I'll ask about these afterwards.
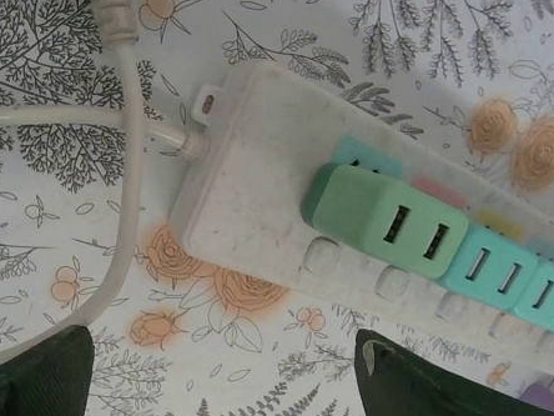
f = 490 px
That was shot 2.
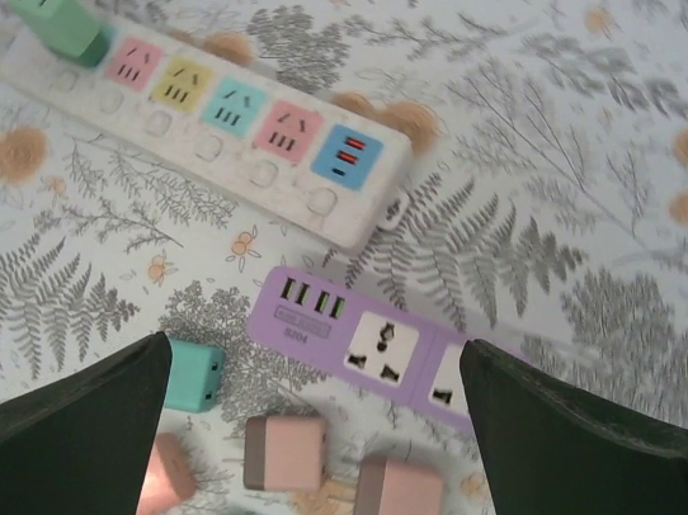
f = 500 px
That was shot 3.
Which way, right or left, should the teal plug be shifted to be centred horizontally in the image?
right
